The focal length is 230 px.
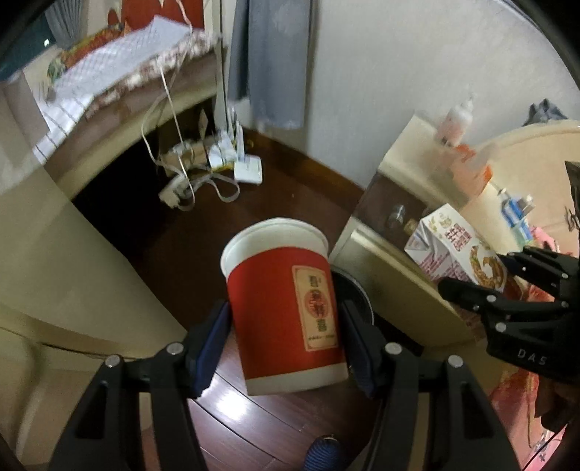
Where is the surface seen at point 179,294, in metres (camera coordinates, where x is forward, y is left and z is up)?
(0.647, 0.354, -0.188)

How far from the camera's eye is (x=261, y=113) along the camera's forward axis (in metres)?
0.61

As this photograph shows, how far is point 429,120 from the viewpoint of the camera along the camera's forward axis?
485 millimetres

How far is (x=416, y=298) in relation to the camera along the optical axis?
0.46 metres

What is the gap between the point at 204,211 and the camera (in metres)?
0.81

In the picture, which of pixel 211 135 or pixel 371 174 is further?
pixel 211 135

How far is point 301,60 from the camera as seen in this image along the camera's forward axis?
1.469ft

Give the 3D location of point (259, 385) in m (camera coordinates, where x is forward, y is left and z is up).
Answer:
(0.084, 0.013, -0.067)

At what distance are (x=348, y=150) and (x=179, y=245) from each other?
0.69 meters

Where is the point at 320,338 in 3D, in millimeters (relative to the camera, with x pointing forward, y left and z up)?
(93, -14, -46)

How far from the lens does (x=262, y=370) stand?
86 millimetres

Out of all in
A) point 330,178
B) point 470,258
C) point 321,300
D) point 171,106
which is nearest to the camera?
point 321,300

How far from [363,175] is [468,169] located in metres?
0.52

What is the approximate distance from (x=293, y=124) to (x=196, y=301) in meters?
0.61

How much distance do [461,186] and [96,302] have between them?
1.897ft

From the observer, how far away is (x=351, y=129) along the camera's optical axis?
26.92 inches

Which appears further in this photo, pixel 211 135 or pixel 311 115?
pixel 211 135

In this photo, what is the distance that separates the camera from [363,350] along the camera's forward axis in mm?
78

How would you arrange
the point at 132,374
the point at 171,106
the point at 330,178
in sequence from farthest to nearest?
1. the point at 330,178
2. the point at 171,106
3. the point at 132,374

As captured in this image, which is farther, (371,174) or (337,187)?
(337,187)

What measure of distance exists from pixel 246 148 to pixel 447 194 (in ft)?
2.92

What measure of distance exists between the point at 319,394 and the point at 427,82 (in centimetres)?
92.2

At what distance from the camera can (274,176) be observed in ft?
3.04
